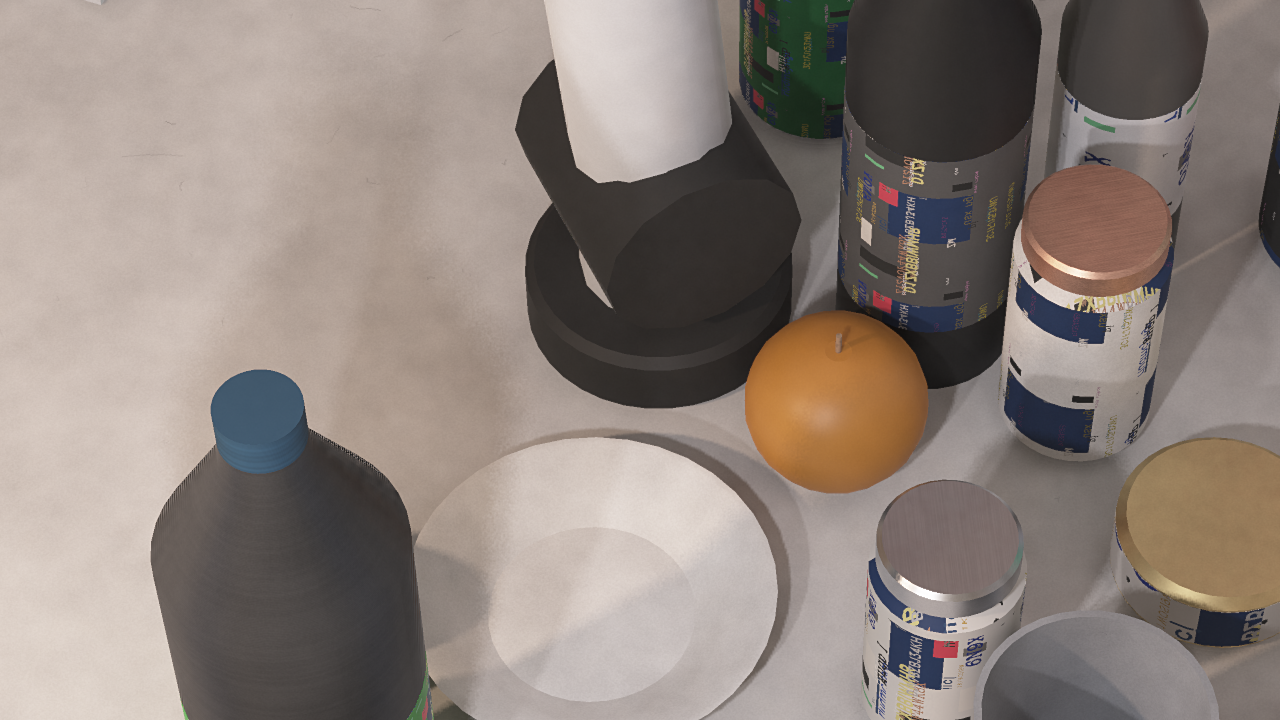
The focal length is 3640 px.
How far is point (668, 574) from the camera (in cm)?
149.1
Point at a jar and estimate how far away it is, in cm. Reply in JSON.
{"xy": [1085, 312], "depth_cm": 143.8}
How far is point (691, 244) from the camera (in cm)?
147.1
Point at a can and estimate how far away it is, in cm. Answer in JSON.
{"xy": [1202, 542], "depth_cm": 145.8}
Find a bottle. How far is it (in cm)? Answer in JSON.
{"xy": [288, 572], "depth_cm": 118.8}
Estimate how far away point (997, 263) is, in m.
1.498
